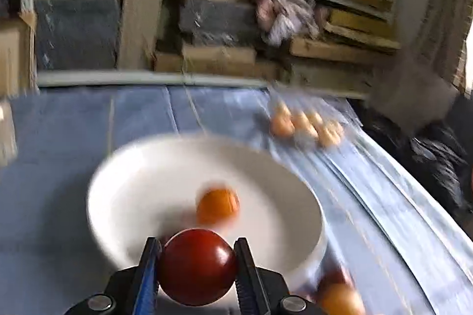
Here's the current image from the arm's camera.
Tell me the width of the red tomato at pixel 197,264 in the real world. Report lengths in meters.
0.031 m
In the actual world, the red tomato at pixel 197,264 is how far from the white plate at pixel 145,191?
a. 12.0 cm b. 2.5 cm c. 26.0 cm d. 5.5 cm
c. 26.0 cm
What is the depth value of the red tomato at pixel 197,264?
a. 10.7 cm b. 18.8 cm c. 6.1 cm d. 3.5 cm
a. 10.7 cm
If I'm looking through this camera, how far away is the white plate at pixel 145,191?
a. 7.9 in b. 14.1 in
b. 14.1 in
